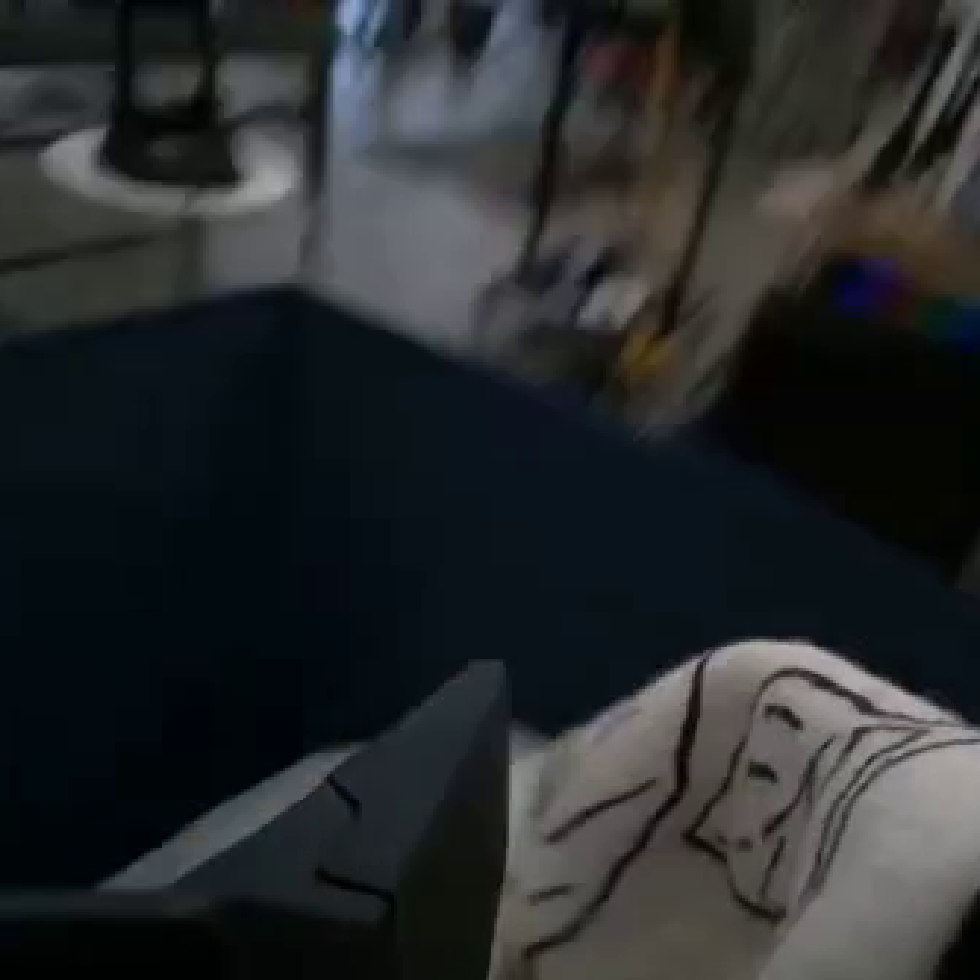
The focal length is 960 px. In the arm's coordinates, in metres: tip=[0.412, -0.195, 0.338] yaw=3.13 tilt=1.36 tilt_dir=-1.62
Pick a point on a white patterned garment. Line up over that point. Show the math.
White patterned garment: pixel (775, 810)
Where the gripper would land: (634, 698)
Error right in the picture ≈ 0.013 m
Error up in the picture ≈ -0.016 m
Picture right, in the arm's axes = (cos(yaw), sin(yaw)) = (cos(3.13), sin(3.13)) = (-1.000, 0.012)
Picture up, in the arm's axes = (-sin(yaw), cos(yaw)) = (-0.012, -1.000)
Move = error right × picture right + error up × picture up = 0.013 × (-1.000, 0.012) + (-0.016) × (-0.012, -1.000) = (-0.013, 0.016) m
Goal = tip + move = (0.412, -0.195) + (-0.013, 0.016) = (0.399, -0.179) m
Length of the move = √((-0.013)² + 0.016²) = 0.021 m
Lined up before the move (within 0.02 m)? 0.021 ≥ 0.02, so no
